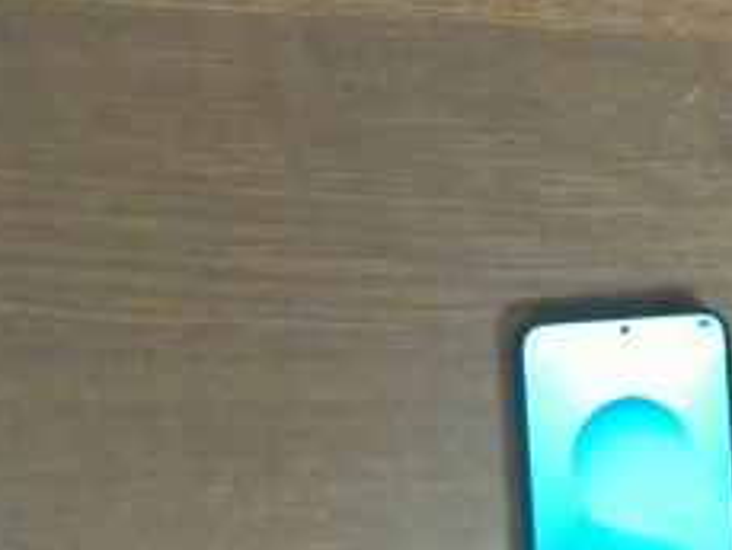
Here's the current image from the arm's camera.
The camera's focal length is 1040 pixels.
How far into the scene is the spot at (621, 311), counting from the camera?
~36.0 cm.
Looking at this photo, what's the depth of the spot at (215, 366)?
~34.5 cm.
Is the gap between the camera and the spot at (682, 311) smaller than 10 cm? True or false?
False.
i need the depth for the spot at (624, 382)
~35.0 cm.
